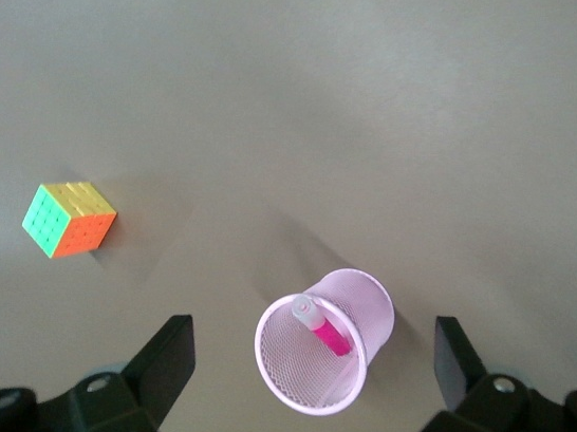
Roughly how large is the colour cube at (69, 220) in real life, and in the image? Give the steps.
True span ≈ 9.3 cm
Endpoints: (39, 186), (95, 248)
Apparent span = √((95 - 39)² + (248 - 186)²) = 84 px
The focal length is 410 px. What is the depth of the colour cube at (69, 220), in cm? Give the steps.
Depth = focal length · true span / apparent span = 410 · 9.3 / 84 = 45.4 cm
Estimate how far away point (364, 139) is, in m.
0.372
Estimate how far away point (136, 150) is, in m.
0.471
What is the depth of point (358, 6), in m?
0.367
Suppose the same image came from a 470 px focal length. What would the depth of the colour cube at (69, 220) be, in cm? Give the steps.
Depth = focal length · true span / apparent span = 470 · 9.3 / 84 = 52.0 cm
